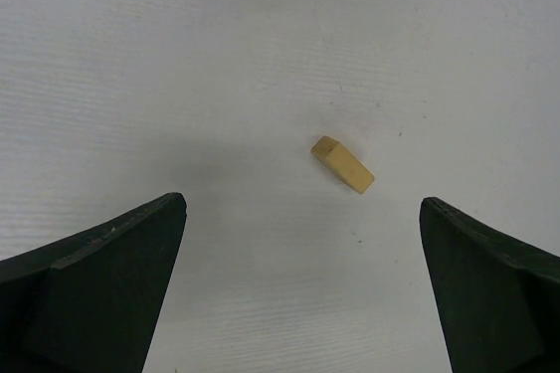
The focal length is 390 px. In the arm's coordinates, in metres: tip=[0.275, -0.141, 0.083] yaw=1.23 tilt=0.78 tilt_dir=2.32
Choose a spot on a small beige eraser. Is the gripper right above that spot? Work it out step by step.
Small beige eraser: at (328, 149)
Where the gripper would land: (253, 165)
Offset right in the picture ≈ 0.037 m
Offset up in the picture ≈ 0.009 m
Picture right, in the arm's axes = (cos(yaw), sin(yaw)) = (cos(1.23), sin(1.23)) = (0.334, 0.942)
Picture up, in the arm's axes = (-sin(yaw), cos(yaw)) = (-0.942, 0.334)
Move = offset right · picture right + offset up · picture up = 0.037 · (0.334, 0.942) + 0.009 · (-0.942, 0.334) = (0.004, 0.038) m
Goal = tip + move = (0.275, -0.141) + (0.004, 0.038) = (0.279, -0.103) m
Length of the move = √(0.004² + 0.038²) = 0.038 m
Lined up (within 0.02 m)? 0.038 ≥ 0.02, so no
